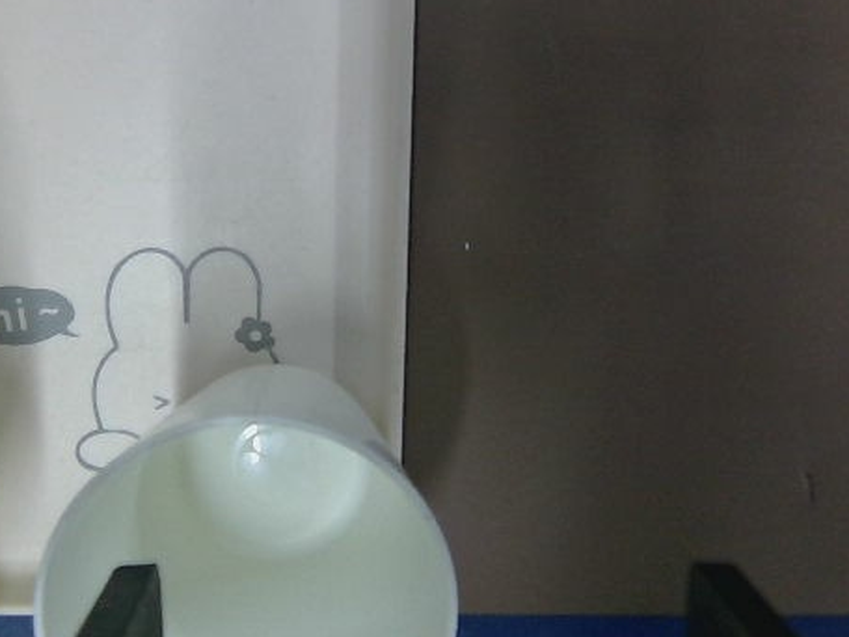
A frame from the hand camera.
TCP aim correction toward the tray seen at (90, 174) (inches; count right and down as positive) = [-3.4, -3.0]
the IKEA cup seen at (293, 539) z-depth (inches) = 9.6
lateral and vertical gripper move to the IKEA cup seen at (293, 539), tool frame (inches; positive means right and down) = [-1.3, 1.1]
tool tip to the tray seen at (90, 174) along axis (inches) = 3.0
